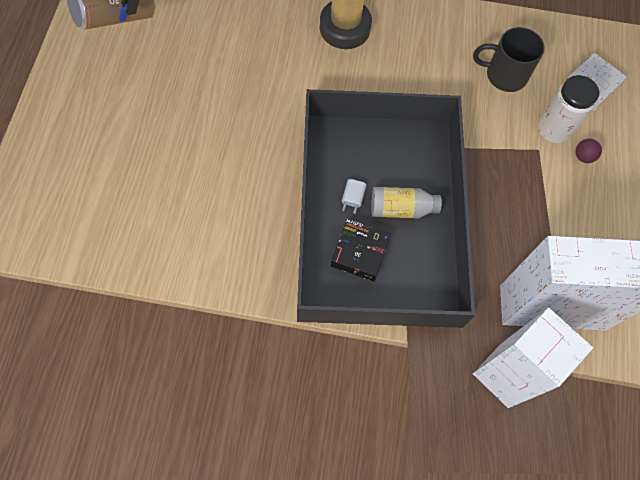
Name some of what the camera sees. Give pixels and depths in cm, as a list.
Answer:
- jar [568, 108]: 104.1 cm
- box [575, 283]: 80.9 cm

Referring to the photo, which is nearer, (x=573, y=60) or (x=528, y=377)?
(x=528, y=377)

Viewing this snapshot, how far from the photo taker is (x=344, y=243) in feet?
3.332

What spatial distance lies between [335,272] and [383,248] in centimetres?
8.6

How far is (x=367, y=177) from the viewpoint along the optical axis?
3.587 ft

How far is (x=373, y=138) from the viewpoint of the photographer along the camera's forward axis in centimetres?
112.2

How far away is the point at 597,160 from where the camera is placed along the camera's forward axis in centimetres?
112.5

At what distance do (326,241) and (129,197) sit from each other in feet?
1.108

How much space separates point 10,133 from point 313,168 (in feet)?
1.732

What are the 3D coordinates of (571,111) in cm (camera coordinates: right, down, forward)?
(40.9, -20.9, 104.1)

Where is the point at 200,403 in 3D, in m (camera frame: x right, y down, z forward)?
(-0.297, 0.406, 1.590)

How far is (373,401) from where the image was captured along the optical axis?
1.606 meters

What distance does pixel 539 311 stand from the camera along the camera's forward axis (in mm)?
928

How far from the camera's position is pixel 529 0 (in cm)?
210.5

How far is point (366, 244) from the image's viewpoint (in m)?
1.016

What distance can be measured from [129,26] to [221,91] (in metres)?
0.228

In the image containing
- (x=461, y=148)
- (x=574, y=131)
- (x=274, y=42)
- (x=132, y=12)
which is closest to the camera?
(x=132, y=12)

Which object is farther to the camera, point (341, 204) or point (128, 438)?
point (128, 438)
